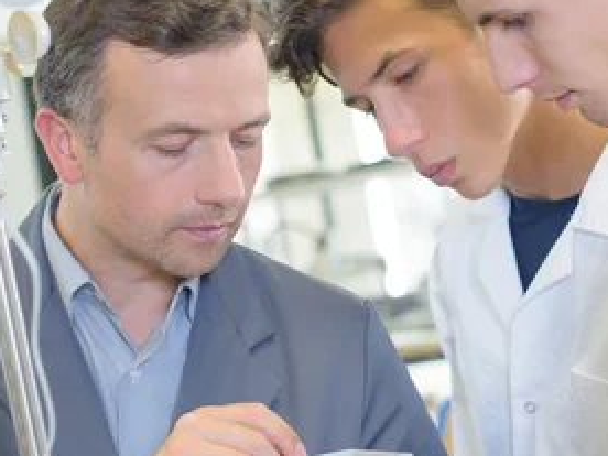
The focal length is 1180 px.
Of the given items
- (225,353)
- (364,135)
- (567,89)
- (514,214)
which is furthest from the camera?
(364,135)

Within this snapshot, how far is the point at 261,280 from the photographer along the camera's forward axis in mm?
1329

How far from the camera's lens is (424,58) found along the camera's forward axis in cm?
142

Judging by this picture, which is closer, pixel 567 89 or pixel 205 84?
pixel 567 89

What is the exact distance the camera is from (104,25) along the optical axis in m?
1.28

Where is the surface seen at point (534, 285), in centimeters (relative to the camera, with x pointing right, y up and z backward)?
(28, -7, -140)

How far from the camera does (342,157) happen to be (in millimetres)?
5573

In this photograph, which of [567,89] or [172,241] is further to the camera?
[172,241]

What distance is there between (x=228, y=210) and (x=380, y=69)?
30cm

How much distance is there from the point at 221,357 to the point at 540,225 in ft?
1.86

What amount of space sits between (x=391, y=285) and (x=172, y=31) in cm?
353

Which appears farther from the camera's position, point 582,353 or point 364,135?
point 364,135

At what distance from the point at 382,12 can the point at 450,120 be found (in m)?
0.16

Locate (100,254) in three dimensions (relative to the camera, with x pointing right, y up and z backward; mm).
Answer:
(-223, -29, -1312)

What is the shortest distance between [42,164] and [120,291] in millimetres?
3752

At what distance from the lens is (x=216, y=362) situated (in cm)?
123

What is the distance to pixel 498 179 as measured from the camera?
1481 mm

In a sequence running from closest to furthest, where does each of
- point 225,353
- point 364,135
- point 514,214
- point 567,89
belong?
point 567,89 → point 225,353 → point 514,214 → point 364,135

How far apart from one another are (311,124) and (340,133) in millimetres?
141

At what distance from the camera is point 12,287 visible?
0.69 m

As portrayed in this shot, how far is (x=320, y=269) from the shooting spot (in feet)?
15.6

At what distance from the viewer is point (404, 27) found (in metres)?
1.41

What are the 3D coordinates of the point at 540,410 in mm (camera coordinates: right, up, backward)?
(280, -216, -1382)
